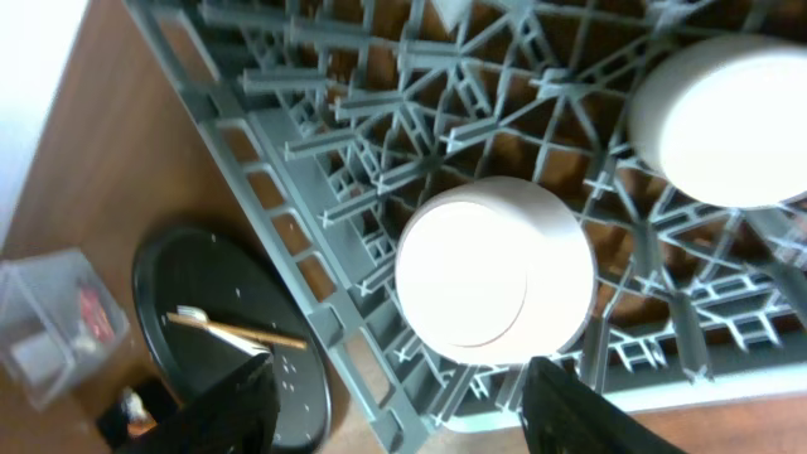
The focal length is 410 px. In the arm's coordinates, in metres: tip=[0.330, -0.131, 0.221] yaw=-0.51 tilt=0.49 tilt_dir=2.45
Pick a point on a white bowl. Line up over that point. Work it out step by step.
White bowl: at (494, 265)
Where the gripper would land: (530, 210)
Error right in the picture: about -0.014 m
Error up in the picture: about -0.033 m
Picture right, in the arm's axes = (cos(yaw), sin(yaw)) = (cos(-0.51), sin(-0.51)) = (0.873, -0.488)
Picture up, in the arm's axes = (-sin(yaw), cos(yaw)) = (0.488, 0.873)
Move = error right * picture right + error up * picture up = -0.014 * (0.873, -0.488) + (-0.033) * (0.488, 0.873) = (-0.028, -0.022) m
Goal = tip + move = (0.330, -0.131) + (-0.028, -0.022) = (0.302, -0.153) m
Length of the move = sqrt((-0.028)^2 + (-0.022)^2) = 0.036 m
Lined up already (within 0.02 m)? 0.036 >= 0.02, so no
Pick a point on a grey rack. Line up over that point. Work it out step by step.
Grey rack: at (346, 169)
Where the gripper would land: (530, 210)
Error right in the picture: about -0.165 m
Error up in the picture: about -0.008 m, after correcting for the viewing angle (in raw pixels, the point is above the landing spot)
Picture right, in the arm's axes = (cos(yaw), sin(yaw)) = (cos(-0.51), sin(-0.51)) = (0.873, -0.488)
Picture up, in the arm's axes = (-sin(yaw), cos(yaw)) = (0.488, 0.873)
Move = error right * picture right + error up * picture up = -0.165 * (0.873, -0.488) + (-0.008) * (0.488, 0.873) = (-0.148, 0.074) m
Goal = tip + move = (0.330, -0.131) + (-0.148, 0.074) = (0.182, -0.057) m
Length of the move = sqrt((-0.148)^2 + 0.074^2) = 0.165 m
Lined up already (within 0.02 m)? 0.165 >= 0.02, so no
